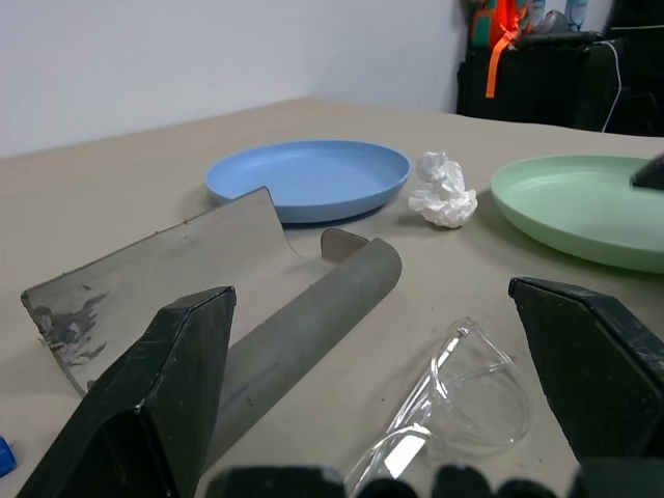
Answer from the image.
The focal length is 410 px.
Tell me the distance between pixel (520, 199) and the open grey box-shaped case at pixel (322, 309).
9.0 inches
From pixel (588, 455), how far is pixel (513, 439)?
3.5 inches
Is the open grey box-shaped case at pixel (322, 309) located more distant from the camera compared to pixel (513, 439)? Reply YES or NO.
YES
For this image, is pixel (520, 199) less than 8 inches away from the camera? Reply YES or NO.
NO
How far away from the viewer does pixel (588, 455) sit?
2.9 inches
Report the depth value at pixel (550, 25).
38.1 inches
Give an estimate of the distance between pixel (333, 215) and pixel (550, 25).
38.8 inches
